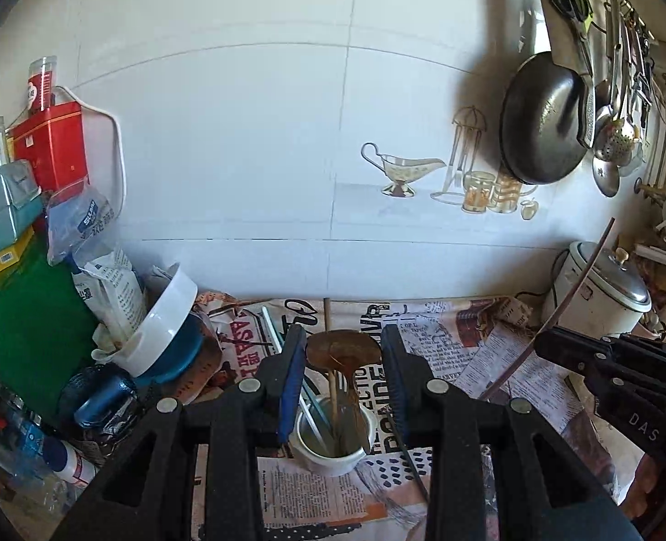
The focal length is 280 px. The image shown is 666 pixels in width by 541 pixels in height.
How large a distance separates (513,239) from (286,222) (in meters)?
0.43

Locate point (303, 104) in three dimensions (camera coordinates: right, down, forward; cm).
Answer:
(-4.0, -21.5, 31.9)

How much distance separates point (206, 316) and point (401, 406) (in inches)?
15.07

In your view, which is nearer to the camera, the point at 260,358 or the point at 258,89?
the point at 258,89

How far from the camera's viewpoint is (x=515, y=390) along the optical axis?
39.9 cm

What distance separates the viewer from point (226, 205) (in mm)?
391

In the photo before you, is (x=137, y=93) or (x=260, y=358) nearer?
(x=137, y=93)

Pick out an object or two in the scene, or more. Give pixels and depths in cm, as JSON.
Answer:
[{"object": "wok", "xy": [543, 118], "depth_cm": 26.4}, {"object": "brass spoon", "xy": [342, 353], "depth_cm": 12.2}, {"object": "white cup", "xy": [333, 446], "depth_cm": 29.1}]

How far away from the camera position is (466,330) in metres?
0.53

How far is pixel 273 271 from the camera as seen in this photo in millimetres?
467

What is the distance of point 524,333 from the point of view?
51.7 centimetres

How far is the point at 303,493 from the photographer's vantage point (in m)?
0.27

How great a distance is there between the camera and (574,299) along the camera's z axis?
15.93 inches

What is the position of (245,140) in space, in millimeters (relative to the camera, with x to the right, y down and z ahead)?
(-120, -175, 339)

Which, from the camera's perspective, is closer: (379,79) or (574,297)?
(379,79)

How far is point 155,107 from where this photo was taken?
28.7 centimetres

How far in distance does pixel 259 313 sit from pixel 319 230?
0.19 meters

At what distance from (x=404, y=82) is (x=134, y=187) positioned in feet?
1.41
